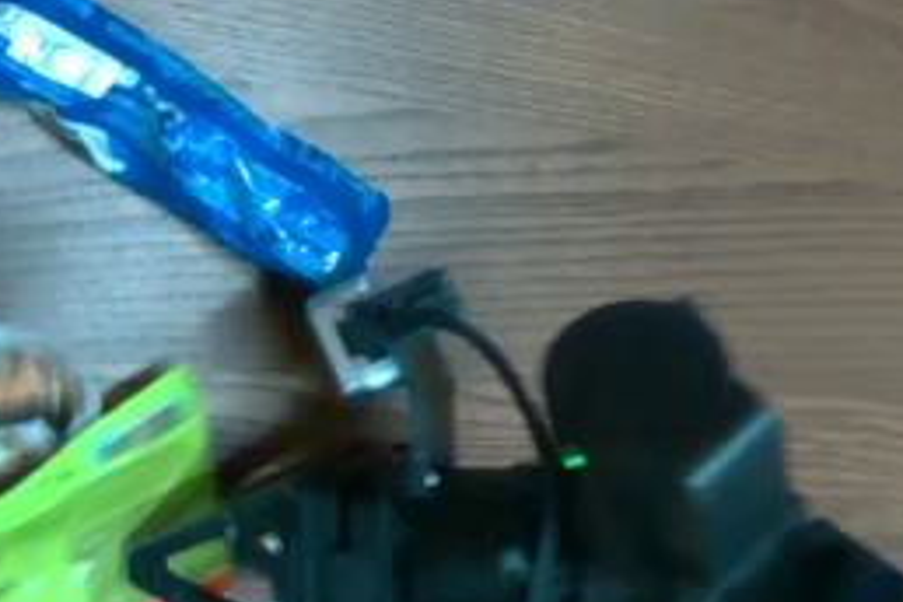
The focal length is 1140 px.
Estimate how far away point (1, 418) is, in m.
0.383
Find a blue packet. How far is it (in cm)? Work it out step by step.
Pixel: (19, 33)
Opposite edges: (118, 179), (185, 64)
Size in pixels = sqrt((185 - 118)**2 + (179 - 64)**2) = 133 px
Real size ~ 5.1 cm
Depth = focal length * real size / size in pixels = 1140 * 5.1 / 133 = 43.7 cm
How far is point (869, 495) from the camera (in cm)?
62.7
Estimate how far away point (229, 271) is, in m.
0.462
